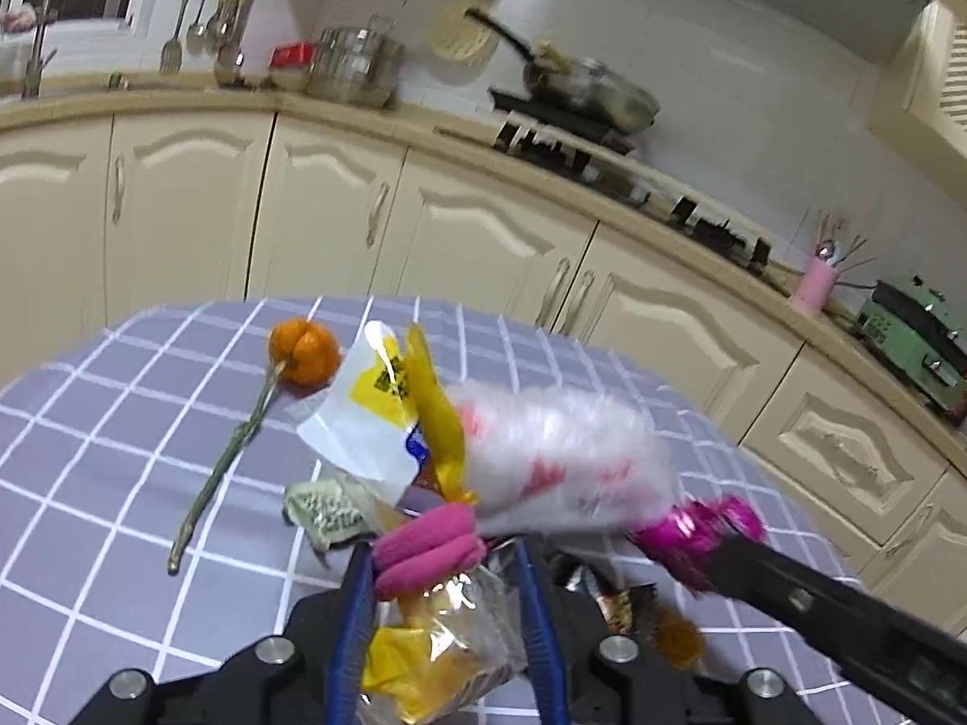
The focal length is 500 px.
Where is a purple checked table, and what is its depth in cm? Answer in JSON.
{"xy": [35, 537], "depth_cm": 13.1}
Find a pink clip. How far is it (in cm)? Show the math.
Location: (427, 549)
Endpoints: (373, 578), (475, 525)
Span in the image = √((475 − 373)² + (578 − 525)²) = 115 px
Physical span ≈ 2.5 cm
Distance = focal length × physical span / span in the image = 500 × 2.5 / 115 = 10.9 cm
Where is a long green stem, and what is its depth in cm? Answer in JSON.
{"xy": [235, 447], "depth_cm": 19.7}
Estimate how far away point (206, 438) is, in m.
0.198
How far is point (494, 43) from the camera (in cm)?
114.9
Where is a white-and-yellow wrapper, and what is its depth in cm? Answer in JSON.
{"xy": [371, 408], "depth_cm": 11.4}
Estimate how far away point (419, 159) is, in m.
0.867
